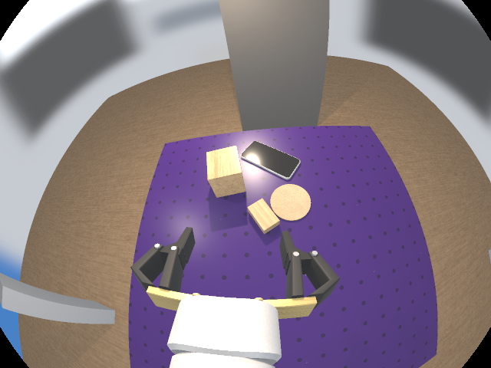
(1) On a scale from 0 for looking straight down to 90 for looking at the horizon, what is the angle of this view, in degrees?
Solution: 35 degrees
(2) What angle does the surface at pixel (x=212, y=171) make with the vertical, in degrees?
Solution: 90 degrees
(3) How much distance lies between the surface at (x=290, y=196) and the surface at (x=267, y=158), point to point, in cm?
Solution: 13.1cm
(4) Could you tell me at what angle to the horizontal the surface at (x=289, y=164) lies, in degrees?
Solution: 0 degrees
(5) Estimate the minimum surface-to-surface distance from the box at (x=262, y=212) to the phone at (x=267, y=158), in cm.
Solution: 8.6cm
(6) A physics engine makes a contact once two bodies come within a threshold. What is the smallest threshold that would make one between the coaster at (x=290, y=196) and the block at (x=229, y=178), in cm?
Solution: 6.4cm
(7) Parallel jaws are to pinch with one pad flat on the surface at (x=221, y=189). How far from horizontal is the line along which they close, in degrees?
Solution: 0 degrees
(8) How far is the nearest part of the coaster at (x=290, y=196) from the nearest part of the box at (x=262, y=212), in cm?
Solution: 0.7cm
